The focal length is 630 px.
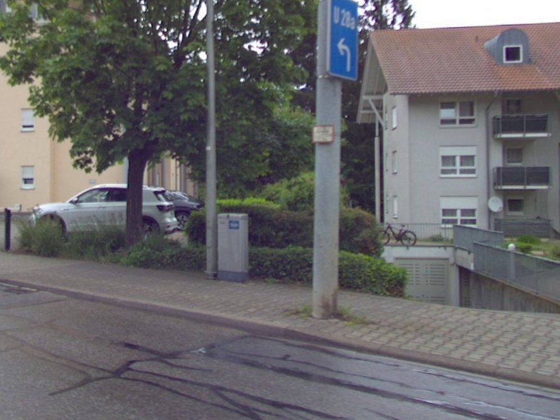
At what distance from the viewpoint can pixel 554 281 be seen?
1799 centimetres

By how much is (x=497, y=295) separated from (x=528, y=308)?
240 cm

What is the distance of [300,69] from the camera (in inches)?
461

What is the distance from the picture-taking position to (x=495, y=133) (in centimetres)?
3793

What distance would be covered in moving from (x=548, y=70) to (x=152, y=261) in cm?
3292

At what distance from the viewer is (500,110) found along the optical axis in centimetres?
3794

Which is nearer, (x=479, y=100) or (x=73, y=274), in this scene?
(x=73, y=274)

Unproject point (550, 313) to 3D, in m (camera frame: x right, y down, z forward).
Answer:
(6.69, 2.52, 18.05)

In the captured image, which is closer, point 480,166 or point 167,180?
point 480,166

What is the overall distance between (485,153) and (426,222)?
486 cm

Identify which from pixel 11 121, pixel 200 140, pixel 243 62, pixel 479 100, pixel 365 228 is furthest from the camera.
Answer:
pixel 479 100

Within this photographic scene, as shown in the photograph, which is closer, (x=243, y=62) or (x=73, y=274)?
(x=73, y=274)

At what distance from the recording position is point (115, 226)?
52.8 ft

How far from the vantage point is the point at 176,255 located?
11.4 metres

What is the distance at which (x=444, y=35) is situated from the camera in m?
43.0

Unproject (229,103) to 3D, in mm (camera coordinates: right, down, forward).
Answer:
(-932, -1900, 11590)

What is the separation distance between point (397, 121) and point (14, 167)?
23.6 m

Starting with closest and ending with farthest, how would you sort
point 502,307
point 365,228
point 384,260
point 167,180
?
point 384,260
point 365,228
point 502,307
point 167,180

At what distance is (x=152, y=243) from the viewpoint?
12149mm

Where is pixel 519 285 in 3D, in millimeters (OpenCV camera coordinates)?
(6801, 2117, 20500)

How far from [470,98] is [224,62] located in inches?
1003

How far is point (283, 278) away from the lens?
401 inches

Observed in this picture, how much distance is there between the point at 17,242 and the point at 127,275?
3.99m
